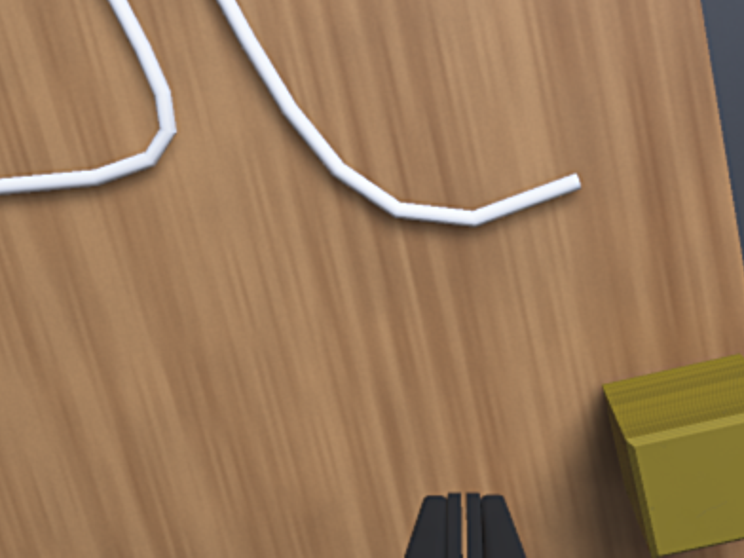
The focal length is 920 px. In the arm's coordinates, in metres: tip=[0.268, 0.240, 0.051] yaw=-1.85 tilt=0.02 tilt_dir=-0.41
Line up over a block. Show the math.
Block: at (705, 456)
Spot straight below the gripper: (459, 327)
Gap right in the image: about 0.053 m
Gap up in the image: about -0.019 m
Image right, in the arm's axes = (cos(yaw), sin(yaw)) = (cos(-1.85), sin(-1.85)) = (-0.276, -0.961)
Image up, in the arm's axes = (-sin(yaw), cos(yaw)) = (0.961, -0.276)
Move = gap right * image right + gap up * image up = 0.053 * (-0.276, -0.961) + (-0.019) * (0.961, -0.276) = (-0.033, -0.046) m
Target = tip + move = (0.268, 0.240) + (-0.033, -0.046) = (0.235, 0.194) m
Distance to move = sqrt((-0.033)^2 + (-0.046)^2) = 0.057 m
Lined up before the move (within 0.02 m)? 0.057 >= 0.02, so no
